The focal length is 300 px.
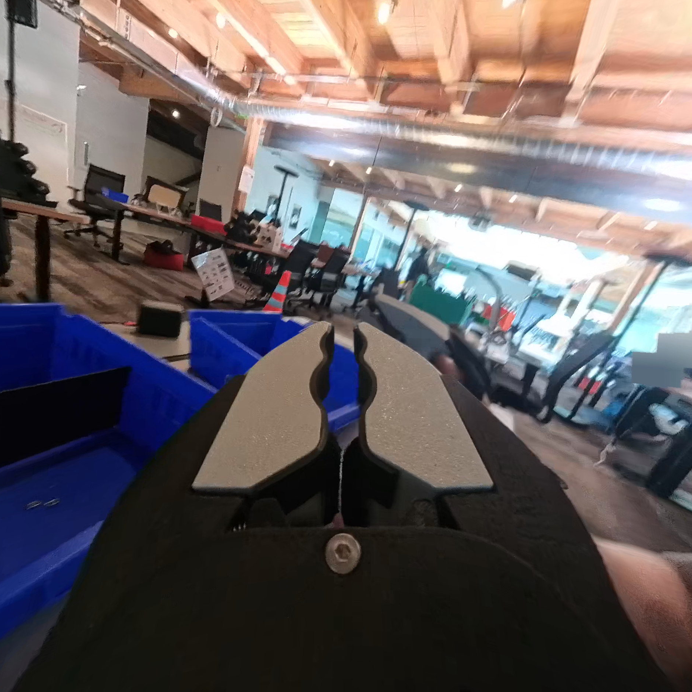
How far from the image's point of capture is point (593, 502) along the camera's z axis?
6.347 feet

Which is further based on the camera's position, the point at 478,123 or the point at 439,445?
the point at 478,123

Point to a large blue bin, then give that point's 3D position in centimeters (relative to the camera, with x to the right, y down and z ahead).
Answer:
[159,392], at (-19.7, 5.0, 31.5)

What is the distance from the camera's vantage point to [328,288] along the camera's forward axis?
425.3cm

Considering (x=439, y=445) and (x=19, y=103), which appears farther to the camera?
(x=19, y=103)

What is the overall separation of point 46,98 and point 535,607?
7411 mm

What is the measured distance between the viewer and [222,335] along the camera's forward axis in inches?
17.37

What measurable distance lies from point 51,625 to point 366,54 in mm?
5193

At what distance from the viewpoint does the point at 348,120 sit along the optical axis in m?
4.16

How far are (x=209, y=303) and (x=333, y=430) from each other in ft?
10.07

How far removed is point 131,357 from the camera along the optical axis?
32.6 centimetres

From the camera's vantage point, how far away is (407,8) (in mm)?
3046

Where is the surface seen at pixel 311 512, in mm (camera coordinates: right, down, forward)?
(-30, 147, 262)

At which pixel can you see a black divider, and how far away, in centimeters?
[56,412], 27.5 centimeters

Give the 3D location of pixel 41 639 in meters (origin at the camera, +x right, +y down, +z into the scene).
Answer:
(-0.182, 0.176, 0.177)

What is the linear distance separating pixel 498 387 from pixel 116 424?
6.767 ft

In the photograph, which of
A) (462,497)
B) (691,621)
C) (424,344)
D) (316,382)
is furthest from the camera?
(691,621)

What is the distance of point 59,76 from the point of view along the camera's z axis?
4.53 metres

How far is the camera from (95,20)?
360.6 centimetres
